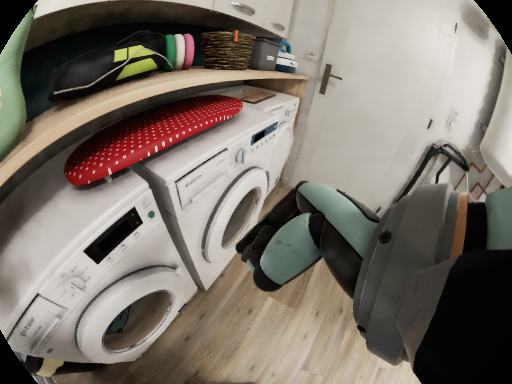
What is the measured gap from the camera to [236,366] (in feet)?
1.931

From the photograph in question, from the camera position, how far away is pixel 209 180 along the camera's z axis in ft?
1.542

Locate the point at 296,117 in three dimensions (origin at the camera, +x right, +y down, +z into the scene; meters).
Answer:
(0.323, -0.595, 1.287)

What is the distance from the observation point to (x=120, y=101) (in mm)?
209

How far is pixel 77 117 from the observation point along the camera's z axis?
149 mm

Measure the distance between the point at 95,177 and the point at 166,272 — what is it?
1.129 feet

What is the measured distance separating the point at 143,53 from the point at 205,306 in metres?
1.168

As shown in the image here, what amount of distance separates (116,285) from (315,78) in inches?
59.58

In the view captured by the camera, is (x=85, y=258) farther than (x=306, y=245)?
Yes

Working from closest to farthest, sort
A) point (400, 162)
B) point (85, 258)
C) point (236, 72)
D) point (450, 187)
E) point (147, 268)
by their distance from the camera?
point (450, 187) < point (85, 258) < point (147, 268) < point (236, 72) < point (400, 162)

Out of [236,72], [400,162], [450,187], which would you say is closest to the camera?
[450,187]

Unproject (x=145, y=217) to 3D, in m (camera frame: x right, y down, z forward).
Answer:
(-0.250, 0.058, 0.339)

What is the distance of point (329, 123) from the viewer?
1179mm

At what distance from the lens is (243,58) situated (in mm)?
547

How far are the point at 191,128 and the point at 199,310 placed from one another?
942 millimetres

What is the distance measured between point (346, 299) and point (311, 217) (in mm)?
1257

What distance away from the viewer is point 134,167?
1.323ft

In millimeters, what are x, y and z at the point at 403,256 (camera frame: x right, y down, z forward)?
(34, 15, 28)

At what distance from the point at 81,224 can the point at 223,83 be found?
125.3 cm

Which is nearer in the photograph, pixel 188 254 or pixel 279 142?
pixel 188 254

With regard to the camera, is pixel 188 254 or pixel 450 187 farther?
pixel 188 254

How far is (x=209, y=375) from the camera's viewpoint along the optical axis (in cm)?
52.4

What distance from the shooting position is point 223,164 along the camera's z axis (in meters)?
0.500
